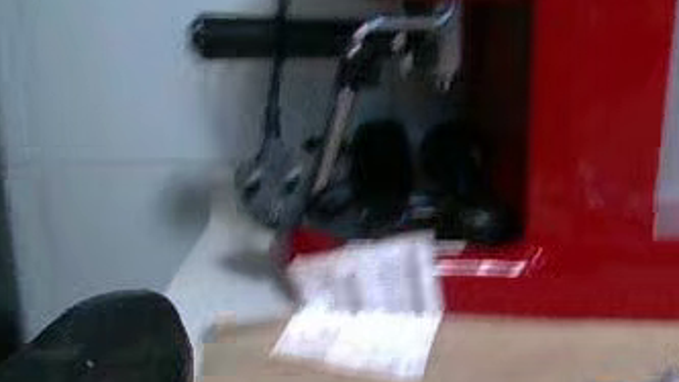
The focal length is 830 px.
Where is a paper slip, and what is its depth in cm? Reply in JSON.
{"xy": [370, 317], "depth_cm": 44.1}
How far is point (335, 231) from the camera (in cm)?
48.8
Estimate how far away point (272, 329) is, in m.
0.44
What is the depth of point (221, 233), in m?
0.60
